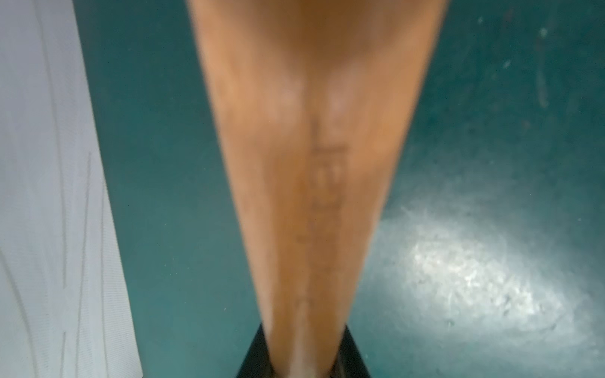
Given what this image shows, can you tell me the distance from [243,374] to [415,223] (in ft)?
0.275

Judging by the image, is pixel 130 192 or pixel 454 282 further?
pixel 130 192

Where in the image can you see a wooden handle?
[311,143]

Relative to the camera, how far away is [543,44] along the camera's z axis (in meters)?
0.076

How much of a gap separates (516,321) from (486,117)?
0.088 m

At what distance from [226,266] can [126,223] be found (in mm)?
77

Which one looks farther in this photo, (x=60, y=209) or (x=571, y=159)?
(x=60, y=209)

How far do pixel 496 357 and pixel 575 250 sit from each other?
62mm

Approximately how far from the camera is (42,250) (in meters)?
0.173

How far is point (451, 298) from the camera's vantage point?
118 mm

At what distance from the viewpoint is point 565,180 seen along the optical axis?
8.7 centimetres

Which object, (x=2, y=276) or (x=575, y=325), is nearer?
(x=575, y=325)

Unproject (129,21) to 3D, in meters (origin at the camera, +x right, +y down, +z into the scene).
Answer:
(-0.080, -0.072, 0.114)

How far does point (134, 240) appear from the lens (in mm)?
176

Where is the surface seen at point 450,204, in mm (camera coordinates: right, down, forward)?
(60, 6, 102)

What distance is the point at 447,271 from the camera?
11.4 centimetres

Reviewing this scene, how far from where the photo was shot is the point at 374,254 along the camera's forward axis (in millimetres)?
122

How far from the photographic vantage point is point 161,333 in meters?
0.214
